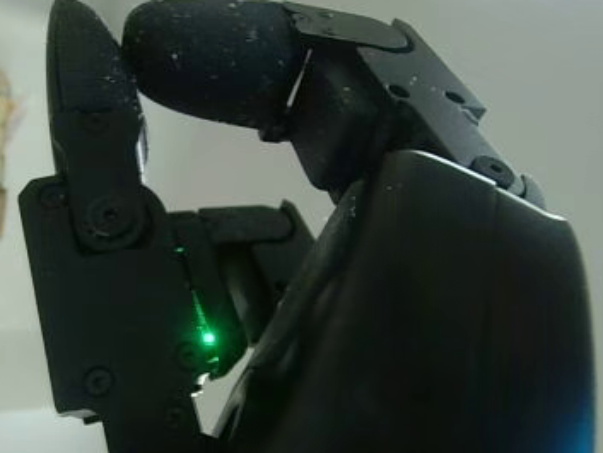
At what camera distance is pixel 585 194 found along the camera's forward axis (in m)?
1.810

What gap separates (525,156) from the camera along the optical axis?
1.998 m

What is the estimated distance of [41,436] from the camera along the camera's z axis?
3273mm

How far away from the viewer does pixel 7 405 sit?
311.9 cm

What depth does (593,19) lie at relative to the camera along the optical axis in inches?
72.60

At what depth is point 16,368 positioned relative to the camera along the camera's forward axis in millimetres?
3175

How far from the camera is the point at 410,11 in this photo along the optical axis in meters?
2.483

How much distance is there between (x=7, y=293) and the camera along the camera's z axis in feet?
10.534

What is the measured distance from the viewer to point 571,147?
186.6cm
